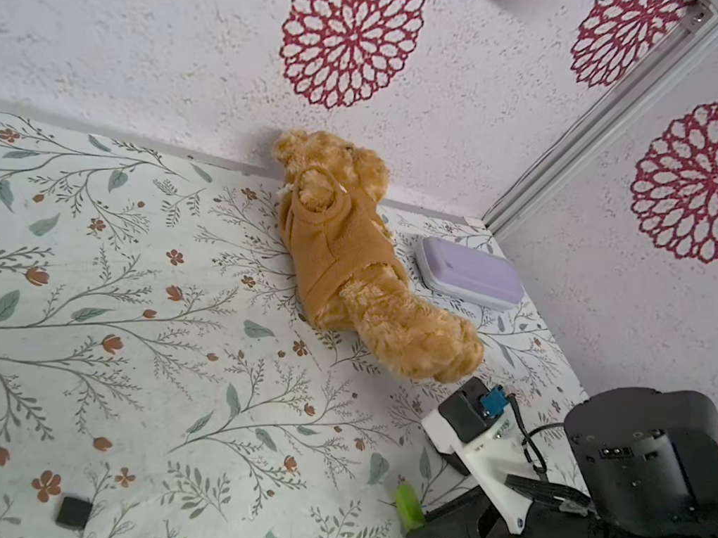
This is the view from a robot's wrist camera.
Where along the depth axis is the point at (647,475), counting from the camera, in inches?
roughly 9.8 in
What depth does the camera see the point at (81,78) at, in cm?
roughly 44.2 cm
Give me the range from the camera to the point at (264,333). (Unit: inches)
roughly 17.3 in
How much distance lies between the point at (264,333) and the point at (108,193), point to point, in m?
roughly 0.189 m
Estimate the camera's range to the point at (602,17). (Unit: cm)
roughly 66.4 cm
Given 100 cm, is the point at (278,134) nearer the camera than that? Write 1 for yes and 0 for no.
1
